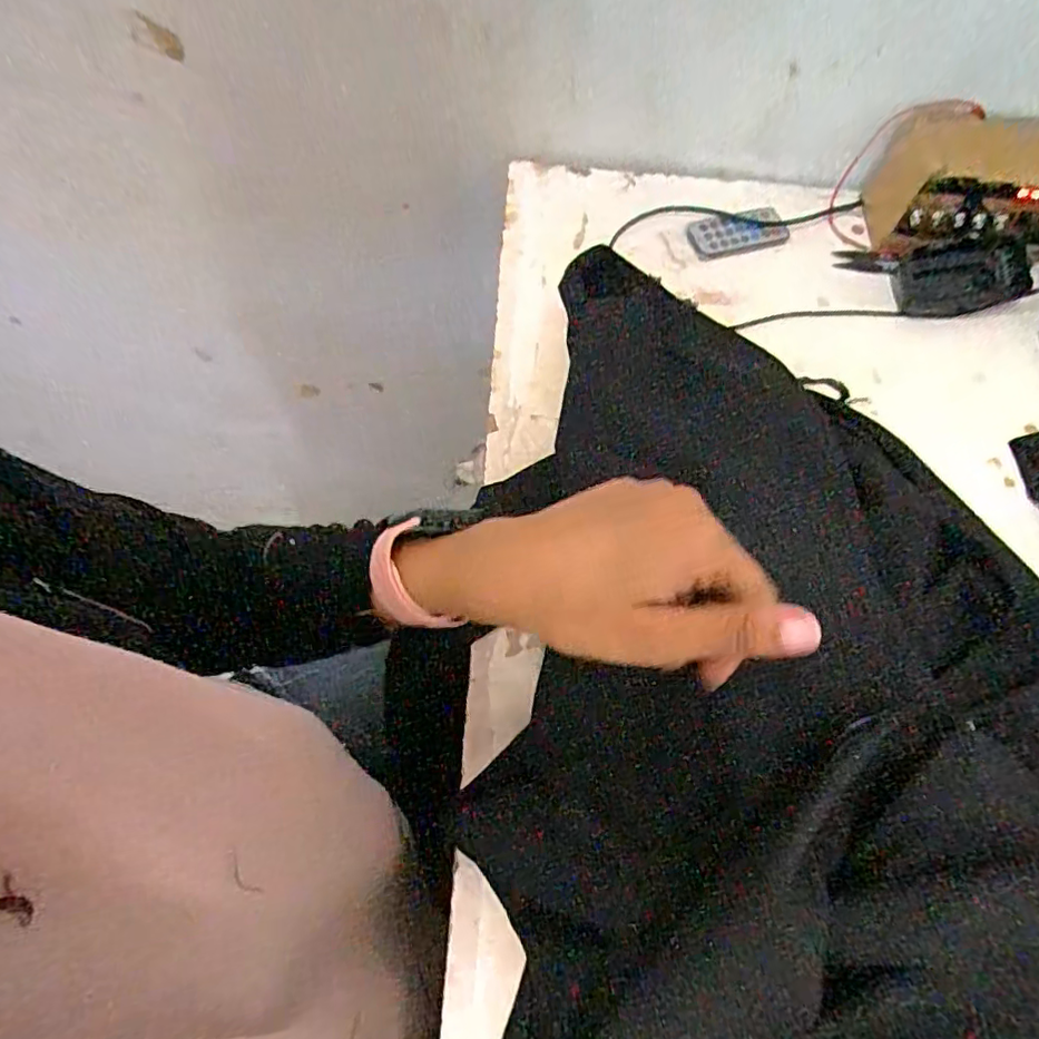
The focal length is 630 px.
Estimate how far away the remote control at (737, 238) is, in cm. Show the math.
Edge pixels: (688, 244), (786, 222)
Physical size parallel to the image plane ≈ 8.3 cm
Size in pixels = √((786 − 688)² + (244 − 222)²) = 100 px
Distance from the camera = focal length × physical size / size in pixels = 630 × 8.3 / 100 = 52.3 cm
